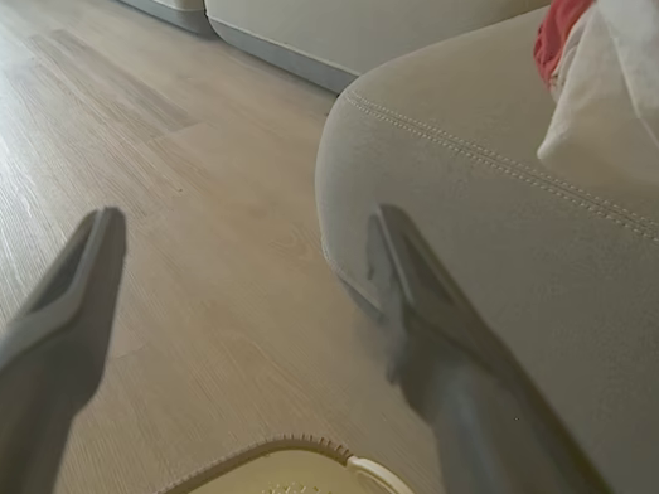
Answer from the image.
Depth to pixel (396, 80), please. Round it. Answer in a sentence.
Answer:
From the lens, pixel (396, 80) is about 24 in away.
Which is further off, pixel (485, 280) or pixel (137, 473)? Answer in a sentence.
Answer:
Between pixel (485, 280) and pixel (137, 473), the more distant from the lens is pixel (137, 473).
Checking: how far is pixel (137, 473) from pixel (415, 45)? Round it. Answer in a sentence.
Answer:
Pixel (137, 473) and pixel (415, 45) sit about 32 in from each other.
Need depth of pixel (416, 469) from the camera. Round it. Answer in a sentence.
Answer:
The z-distance from the camera to pixel (416, 469) is 27 in.
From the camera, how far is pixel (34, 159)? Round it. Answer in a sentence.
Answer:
Pixel (34, 159) has a depth from the camera of 50 in.
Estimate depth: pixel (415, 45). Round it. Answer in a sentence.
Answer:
The distance between the lens and pixel (415, 45) is 43 in.
